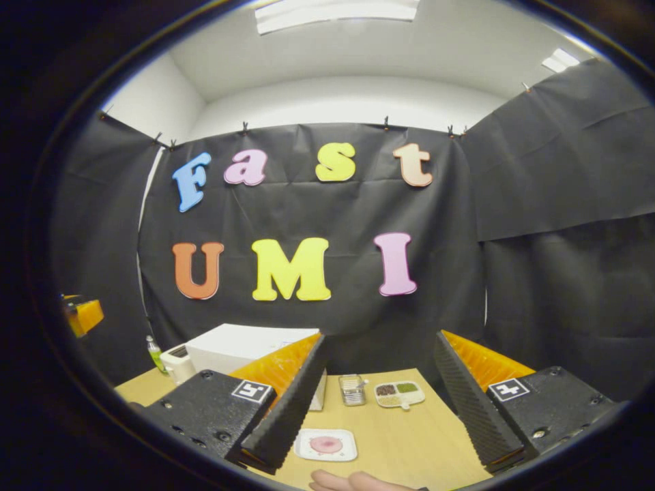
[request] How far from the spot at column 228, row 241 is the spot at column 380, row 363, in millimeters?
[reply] 976 millimeters.
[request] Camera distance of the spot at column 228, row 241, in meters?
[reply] 1.006 meters.
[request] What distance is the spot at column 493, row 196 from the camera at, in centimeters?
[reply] 78.2 centimeters.
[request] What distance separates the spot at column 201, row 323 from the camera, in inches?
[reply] 36.9 inches.
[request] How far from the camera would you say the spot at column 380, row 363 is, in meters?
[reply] 0.876 meters.
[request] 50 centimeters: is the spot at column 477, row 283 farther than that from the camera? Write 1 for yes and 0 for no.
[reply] 1
